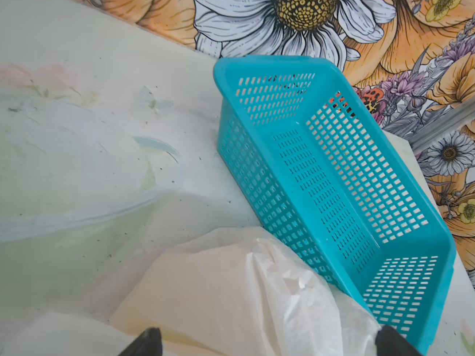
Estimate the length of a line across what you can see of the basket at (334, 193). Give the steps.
Real span ~ 35.4 cm
Edge pixels: (240, 58), (432, 338)
Span in the image = sqrt((432 - 240)**2 + (338 - 58)**2) = 340 px
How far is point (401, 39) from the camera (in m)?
0.48
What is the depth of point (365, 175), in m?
0.43
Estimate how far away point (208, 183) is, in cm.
31.6
